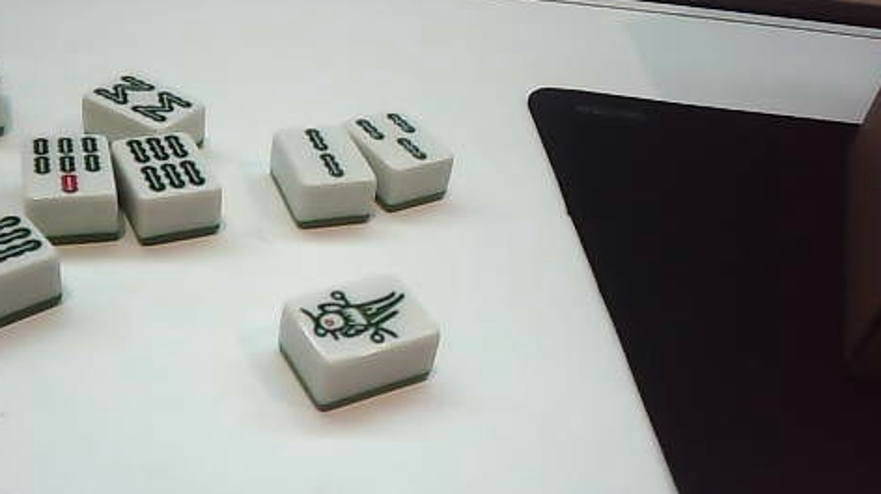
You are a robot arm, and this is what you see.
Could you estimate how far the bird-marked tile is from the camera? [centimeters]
26.4 centimeters
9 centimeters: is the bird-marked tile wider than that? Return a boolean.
false
